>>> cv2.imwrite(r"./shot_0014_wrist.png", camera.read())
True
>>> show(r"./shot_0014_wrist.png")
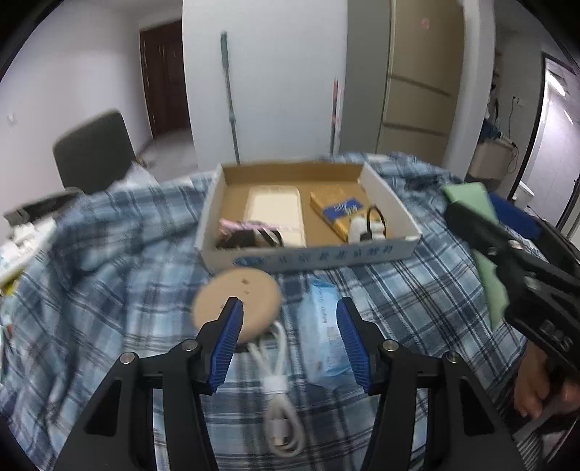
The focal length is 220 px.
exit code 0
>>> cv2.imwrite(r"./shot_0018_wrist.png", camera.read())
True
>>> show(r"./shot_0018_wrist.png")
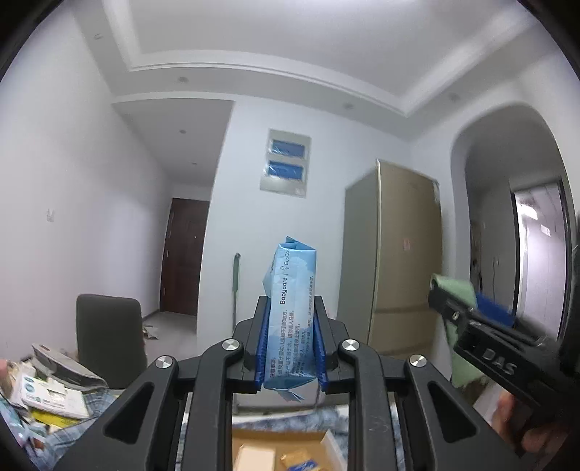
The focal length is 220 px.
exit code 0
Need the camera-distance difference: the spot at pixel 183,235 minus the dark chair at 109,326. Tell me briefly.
Roughly 3061 mm farther from the camera.
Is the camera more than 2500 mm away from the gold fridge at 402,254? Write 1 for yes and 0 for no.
0
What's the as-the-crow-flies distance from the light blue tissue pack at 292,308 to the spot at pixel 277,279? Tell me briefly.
The distance is about 16 mm.
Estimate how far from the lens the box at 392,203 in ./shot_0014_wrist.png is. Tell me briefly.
Roughly 277 mm.
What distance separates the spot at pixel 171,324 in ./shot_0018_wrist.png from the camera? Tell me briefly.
It's roughly 2996 mm from the lens.
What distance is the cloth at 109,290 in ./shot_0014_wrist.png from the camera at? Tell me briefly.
Roughly 172 mm.
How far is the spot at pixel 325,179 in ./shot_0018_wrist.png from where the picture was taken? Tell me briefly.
About 1576 mm from the camera.
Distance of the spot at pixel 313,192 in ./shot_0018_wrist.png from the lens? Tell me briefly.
1546 mm from the camera.
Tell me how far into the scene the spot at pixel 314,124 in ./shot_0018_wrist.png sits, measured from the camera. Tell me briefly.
1607 mm from the camera.
